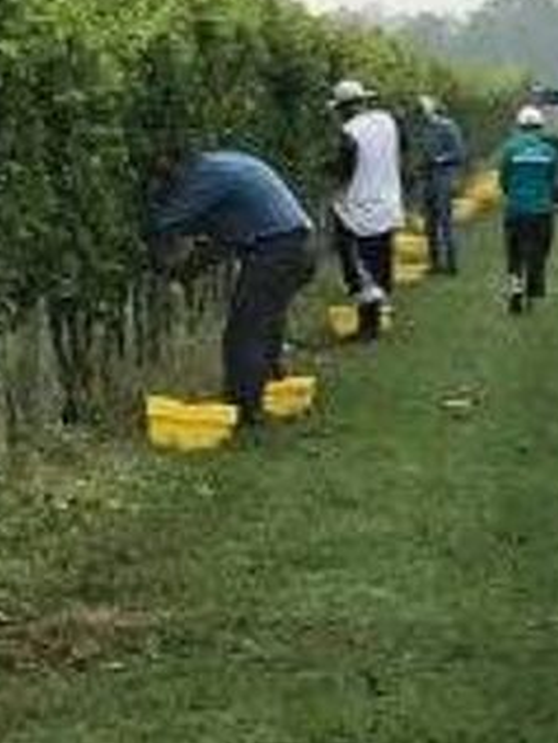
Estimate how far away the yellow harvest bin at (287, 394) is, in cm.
1632.8
